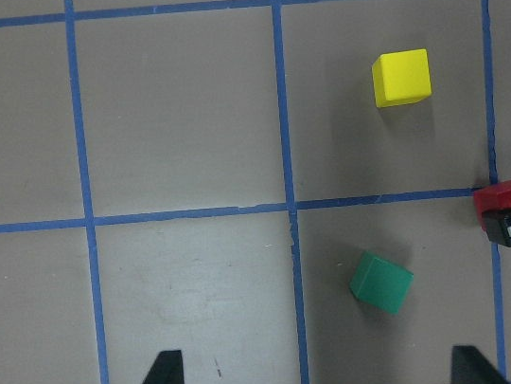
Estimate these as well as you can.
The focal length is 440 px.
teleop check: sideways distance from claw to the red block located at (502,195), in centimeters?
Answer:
22.3 to the right
